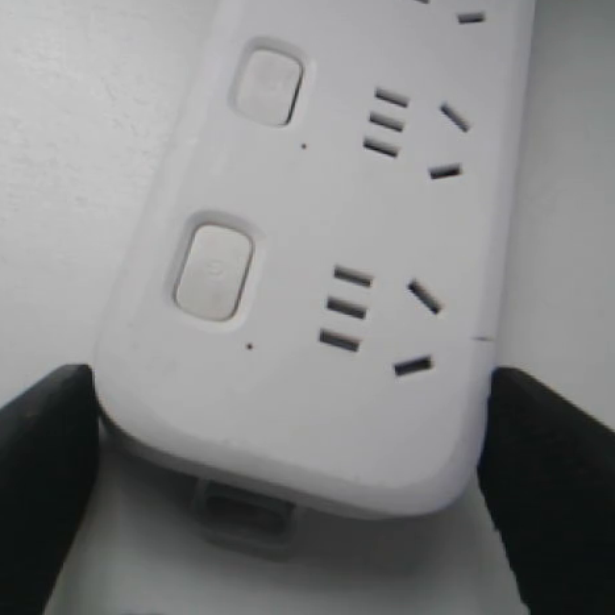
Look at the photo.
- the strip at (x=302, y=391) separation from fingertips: 2.3 cm
